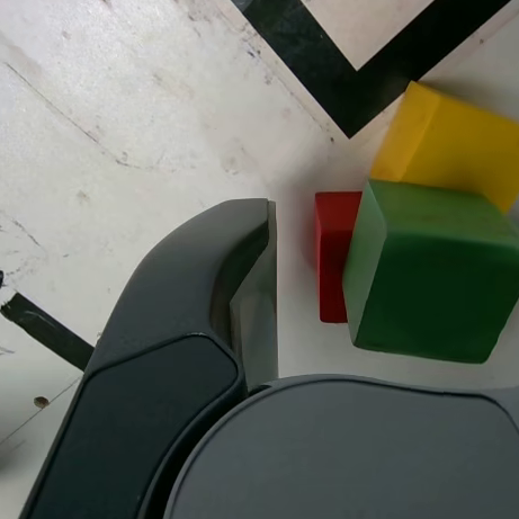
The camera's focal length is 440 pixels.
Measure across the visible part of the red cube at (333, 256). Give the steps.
Physical span: about 5.4 cm
Endpoints: (329, 322), (338, 192)
Span in pixels = sqrt((338 - 329)^2 + (322 - 192)^2) = 130 px
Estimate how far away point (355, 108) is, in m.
0.174
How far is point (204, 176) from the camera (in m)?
0.190
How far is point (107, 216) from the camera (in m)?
0.202
